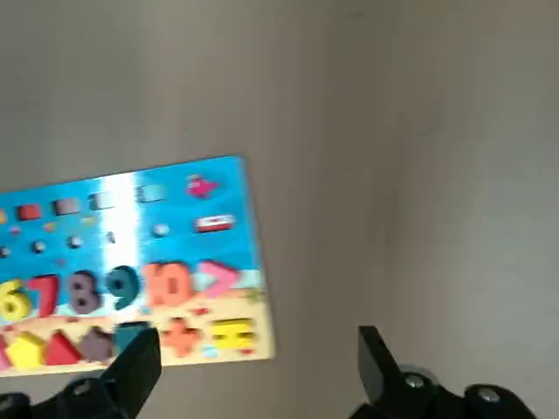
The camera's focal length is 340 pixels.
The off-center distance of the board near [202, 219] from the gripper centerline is 5.7 cm to the left.
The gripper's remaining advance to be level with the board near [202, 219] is 12.8 cm.
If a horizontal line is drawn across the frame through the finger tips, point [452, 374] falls below it.
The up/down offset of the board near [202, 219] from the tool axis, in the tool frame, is 3.3 cm up.
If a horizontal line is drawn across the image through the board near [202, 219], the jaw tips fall below it.
